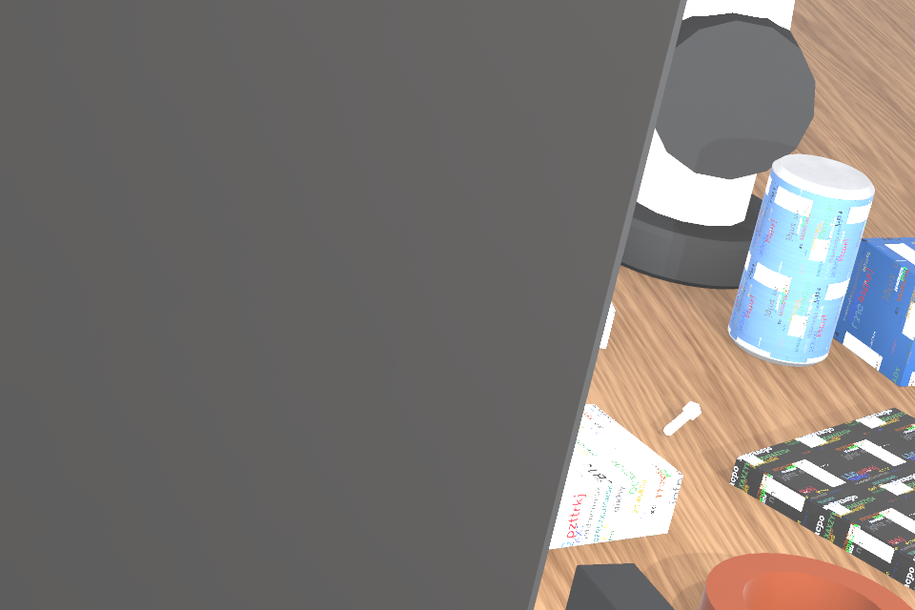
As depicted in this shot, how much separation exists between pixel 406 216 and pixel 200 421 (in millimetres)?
116

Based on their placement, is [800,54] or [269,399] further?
[800,54]

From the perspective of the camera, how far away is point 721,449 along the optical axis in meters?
1.483

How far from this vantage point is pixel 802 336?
5.279ft

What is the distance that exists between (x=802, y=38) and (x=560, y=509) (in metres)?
1.132

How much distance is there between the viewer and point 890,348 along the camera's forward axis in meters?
1.633

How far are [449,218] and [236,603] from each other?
0.570 feet

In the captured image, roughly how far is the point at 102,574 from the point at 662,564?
46.4 centimetres

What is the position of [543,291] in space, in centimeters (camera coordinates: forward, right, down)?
(83.4, 2.8, -0.5)

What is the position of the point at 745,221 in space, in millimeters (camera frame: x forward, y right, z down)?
(1750, 197, -57)

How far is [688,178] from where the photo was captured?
171.3cm

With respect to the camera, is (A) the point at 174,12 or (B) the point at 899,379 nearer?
(A) the point at 174,12

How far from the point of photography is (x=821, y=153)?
204.5 centimetres

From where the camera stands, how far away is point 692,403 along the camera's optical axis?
1511mm

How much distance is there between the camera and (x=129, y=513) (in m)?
0.925

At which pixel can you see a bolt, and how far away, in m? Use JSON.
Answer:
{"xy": [682, 417], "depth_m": 1.494}

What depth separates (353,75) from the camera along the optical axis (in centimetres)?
83.9
